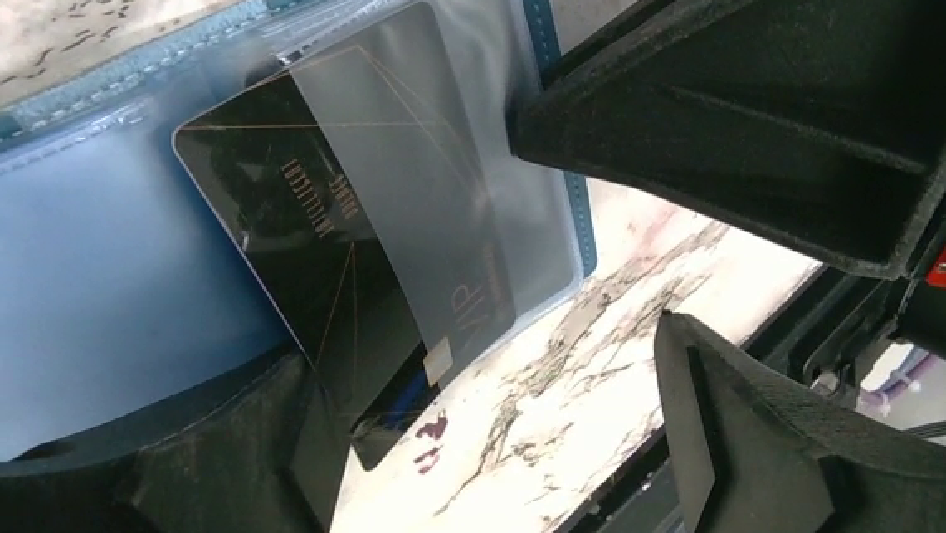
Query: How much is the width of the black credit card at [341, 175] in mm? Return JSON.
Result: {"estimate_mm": 51}
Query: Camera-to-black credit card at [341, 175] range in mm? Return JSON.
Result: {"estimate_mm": 121}
